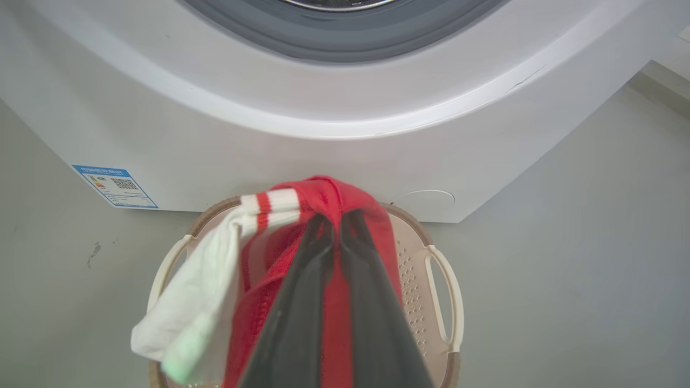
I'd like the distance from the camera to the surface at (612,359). about 436 millimeters
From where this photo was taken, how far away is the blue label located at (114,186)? about 381 millimeters
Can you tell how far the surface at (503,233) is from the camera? about 557 millimeters
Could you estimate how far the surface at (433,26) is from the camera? about 220 millimeters
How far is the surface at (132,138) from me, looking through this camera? about 300 millimeters
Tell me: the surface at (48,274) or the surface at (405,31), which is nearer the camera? the surface at (405,31)
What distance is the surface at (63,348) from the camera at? about 339 millimeters
